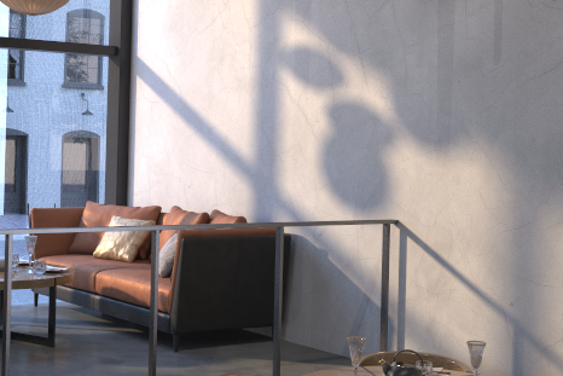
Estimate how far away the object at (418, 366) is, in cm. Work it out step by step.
Endpoints: (384, 364), (450, 369)
Physical size ≈ 30.9 cm
Size in pixels = √((450 - 384)² + (369 - 364)²) = 66 px
Focal length ≈ 1070 px
Distance from the camera = focal length · physical size / size in pixels = 1070 · 30.9 / 66 = 501.0 cm
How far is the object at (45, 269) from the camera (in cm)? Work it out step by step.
Endpoints: (27, 271), (69, 267)
Physical size ≈ 26.7 cm
Size in pixels = √((69 - 27)² + (271 - 267)²) = 42 px
Distance from the camera = focal length · physical size / size in pixels = 1070 · 26.7 / 42 = 680.2 cm
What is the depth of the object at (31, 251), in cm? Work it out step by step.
Endpoints: (30, 234), (30, 272)
Physical size ≈ 23.7 cm
Size in pixels = 272 - 234 = 38 px
Distance from the camera = focal length · physical size / size in pixels = 1070 · 23.7 / 38 = 667.3 cm
